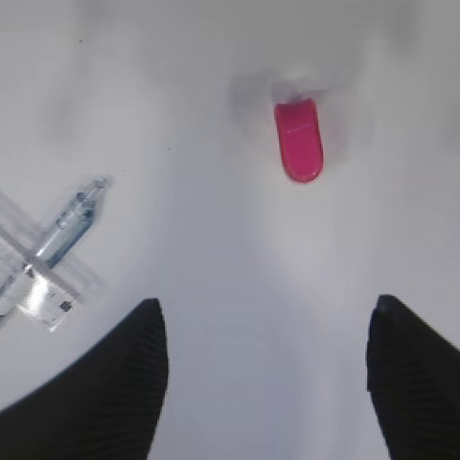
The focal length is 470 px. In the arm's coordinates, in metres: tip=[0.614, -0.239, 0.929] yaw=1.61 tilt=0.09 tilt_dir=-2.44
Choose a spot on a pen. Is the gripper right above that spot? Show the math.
Pen: at (78, 216)
Going straight down, the gripper lands at: (273, 172)
Gap right in the image ≈ -0.102 m
Gap up in the image ≈ -0.022 m
Image right, in the arm's axes = (cos(yaw), sin(yaw)) = (cos(1.61), sin(1.61)) = (-0.039, 0.999)
Image up, in the arm's axes = (-sin(yaw), cos(yaw)) = (-0.999, -0.039)
Move = gap right * image right + gap up * image up = -0.102 * (-0.039, 0.999) + (-0.022) * (-0.999, -0.039) = (0.026, -0.101) m
Goal = tip + move = (0.614, -0.239) + (0.026, -0.101) = (0.640, -0.340) m
Length of the move = sqrt(0.026^2 + (-0.101)^2) = 0.104 m
Lined up (within 0.02 m)? 0.104 >= 0.02, so no
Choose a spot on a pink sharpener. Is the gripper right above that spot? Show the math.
Pink sharpener: at (295, 117)
Going straight down, the gripper lands at: (273, 172)
Gap right in the image ≈ 0.010 m
Gap up in the image ≈ 0.032 m
Image right, in the arm's axes = (cos(yaw), sin(yaw)) = (cos(1.61), sin(1.61)) = (-0.039, 0.999)
Image up, in the arm's axes = (-sin(yaw), cos(yaw)) = (-0.999, -0.039)
Move = gap right * image right + gap up * image up = 0.010 * (-0.039, 0.999) + 0.032 * (-0.999, -0.039) = (-0.032, 0.009) m
Goal = tip + move = (0.614, -0.239) + (-0.032, 0.009) = (0.582, -0.230) m
Length of the move = sqrt((-0.032)^2 + 0.009^2) = 0.033 m
Lined up (within 0.02 m)? 0.033 >= 0.02, so no
